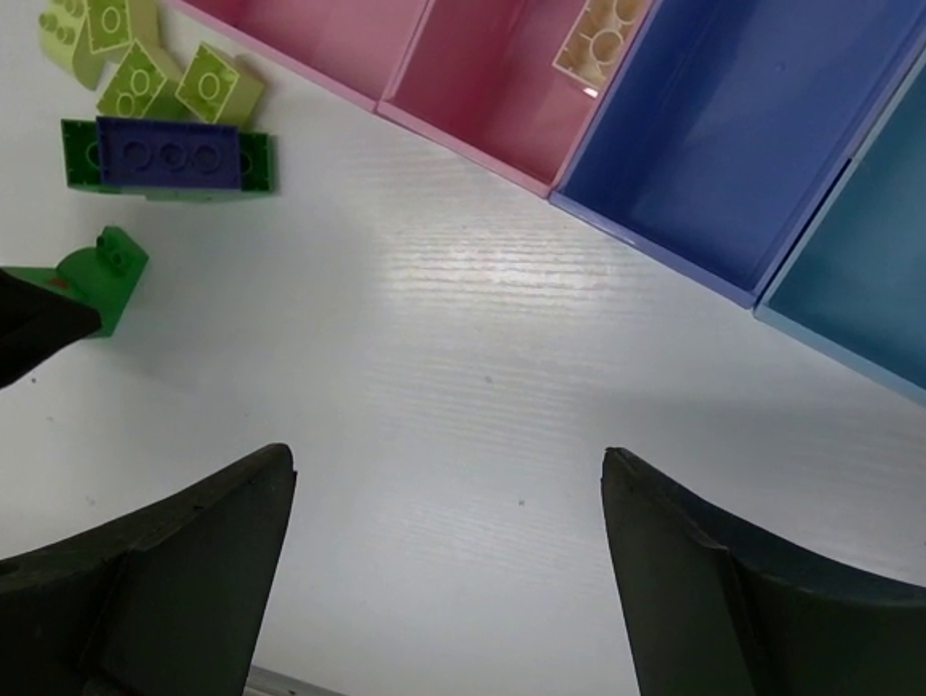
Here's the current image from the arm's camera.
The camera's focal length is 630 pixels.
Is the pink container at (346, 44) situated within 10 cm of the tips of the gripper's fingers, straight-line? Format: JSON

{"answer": false}

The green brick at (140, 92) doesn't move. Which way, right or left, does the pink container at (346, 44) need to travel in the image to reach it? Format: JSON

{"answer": "left"}

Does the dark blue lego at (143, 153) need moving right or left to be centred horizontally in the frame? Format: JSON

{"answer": "right"}

